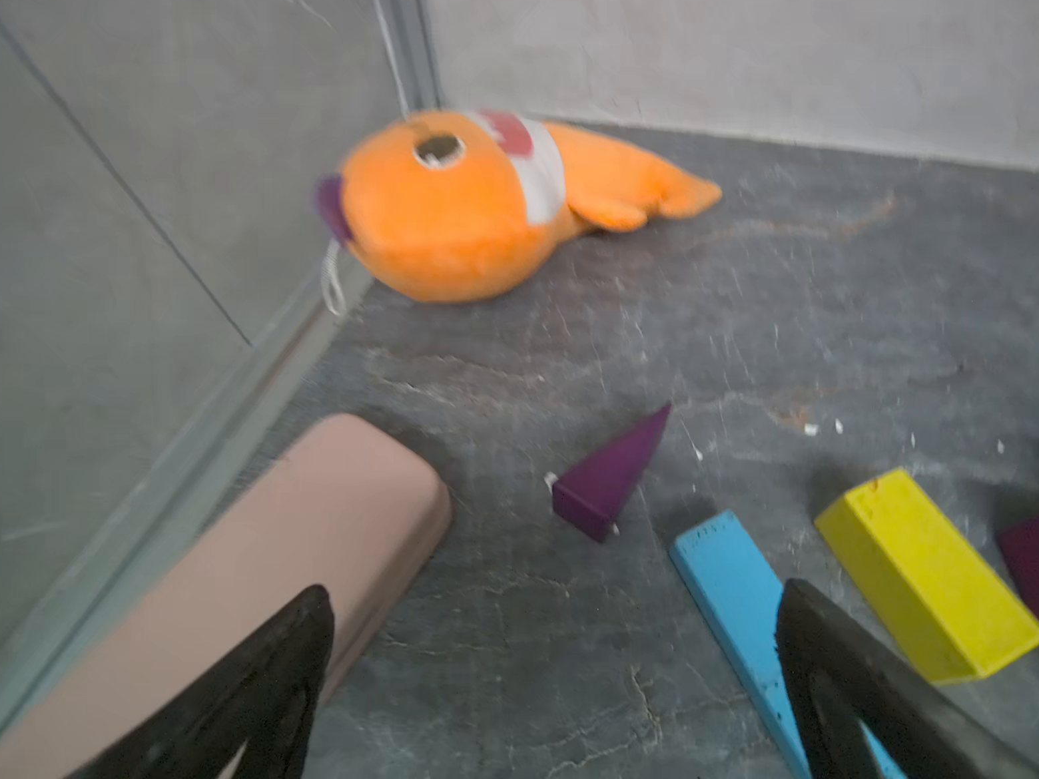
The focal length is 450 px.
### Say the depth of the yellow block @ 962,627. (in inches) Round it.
6 in

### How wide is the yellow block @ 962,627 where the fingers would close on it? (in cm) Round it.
4 cm

